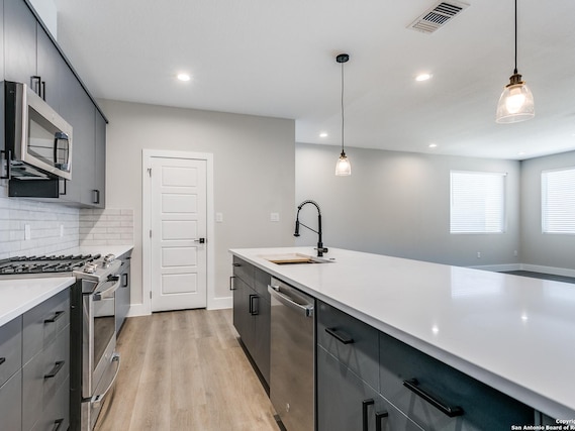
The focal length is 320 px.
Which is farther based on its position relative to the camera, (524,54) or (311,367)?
(524,54)

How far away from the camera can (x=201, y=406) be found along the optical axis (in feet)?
6.46

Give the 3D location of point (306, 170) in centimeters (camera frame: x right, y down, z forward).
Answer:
(37, -89, 619)

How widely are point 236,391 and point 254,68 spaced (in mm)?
2801

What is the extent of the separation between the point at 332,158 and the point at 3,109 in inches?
217

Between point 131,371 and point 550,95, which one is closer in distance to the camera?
point 131,371

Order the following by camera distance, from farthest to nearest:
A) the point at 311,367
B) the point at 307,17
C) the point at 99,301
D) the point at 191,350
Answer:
the point at 191,350 > the point at 307,17 > the point at 99,301 > the point at 311,367

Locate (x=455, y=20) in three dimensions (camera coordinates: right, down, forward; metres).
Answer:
(1.25, -1.46, 2.42)

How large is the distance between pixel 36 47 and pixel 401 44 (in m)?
2.64

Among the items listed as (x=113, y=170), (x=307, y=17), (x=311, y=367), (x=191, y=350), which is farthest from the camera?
(x=113, y=170)

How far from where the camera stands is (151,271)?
388 centimetres

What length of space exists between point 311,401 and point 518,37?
10.3ft

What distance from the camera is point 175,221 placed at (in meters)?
4.01

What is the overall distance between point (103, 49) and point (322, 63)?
197cm

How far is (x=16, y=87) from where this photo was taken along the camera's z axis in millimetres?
1391

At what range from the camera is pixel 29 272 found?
1.47 m

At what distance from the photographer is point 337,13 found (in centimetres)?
229

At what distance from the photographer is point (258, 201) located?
4432 millimetres

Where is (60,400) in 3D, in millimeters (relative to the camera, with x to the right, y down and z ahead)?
(-1019, 828, 1376)

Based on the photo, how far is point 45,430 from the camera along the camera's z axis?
123cm

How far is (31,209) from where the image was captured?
2409 mm

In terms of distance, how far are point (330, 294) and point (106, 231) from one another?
3.40 meters
